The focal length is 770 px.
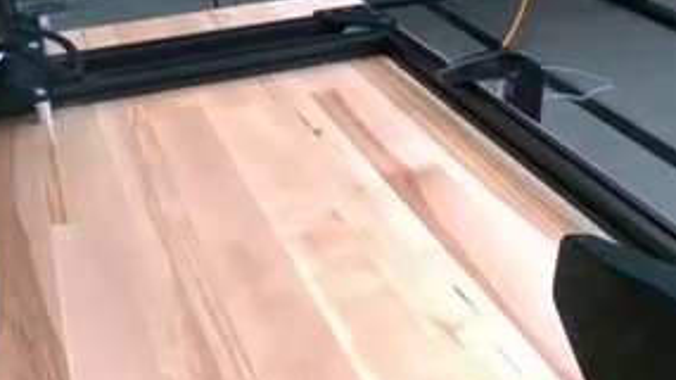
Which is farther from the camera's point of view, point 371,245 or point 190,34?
point 190,34

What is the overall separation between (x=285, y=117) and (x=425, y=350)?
0.261 metres

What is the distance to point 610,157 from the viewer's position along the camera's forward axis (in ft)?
7.486

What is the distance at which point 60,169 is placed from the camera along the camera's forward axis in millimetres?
531

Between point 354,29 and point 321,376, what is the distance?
419 millimetres

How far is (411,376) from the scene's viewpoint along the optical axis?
1.258 feet

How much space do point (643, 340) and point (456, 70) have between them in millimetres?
542

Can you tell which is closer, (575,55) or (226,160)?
(226,160)

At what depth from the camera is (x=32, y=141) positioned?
1.846ft

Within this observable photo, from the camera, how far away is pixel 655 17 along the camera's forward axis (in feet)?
10.432

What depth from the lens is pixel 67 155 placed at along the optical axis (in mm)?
547

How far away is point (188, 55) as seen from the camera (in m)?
0.676

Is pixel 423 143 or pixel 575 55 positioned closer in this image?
pixel 423 143

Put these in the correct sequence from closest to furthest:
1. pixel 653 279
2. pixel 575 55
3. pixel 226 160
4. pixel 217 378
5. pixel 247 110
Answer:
pixel 653 279
pixel 217 378
pixel 226 160
pixel 247 110
pixel 575 55

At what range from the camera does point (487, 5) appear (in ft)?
10.670

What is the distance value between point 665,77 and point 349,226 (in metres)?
2.531

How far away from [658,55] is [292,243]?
8.965ft

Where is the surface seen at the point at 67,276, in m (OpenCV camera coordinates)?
(-0.157, 0.051, 0.433)

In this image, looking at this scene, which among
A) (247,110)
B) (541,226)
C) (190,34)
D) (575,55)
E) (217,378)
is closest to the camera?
(217,378)

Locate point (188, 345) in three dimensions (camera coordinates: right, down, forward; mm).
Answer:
(-77, 79, 392)

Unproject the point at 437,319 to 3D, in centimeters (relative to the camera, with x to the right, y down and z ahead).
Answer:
(4.9, 6.6, 41.8)

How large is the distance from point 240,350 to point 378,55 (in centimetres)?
38.8

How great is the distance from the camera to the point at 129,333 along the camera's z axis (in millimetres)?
396
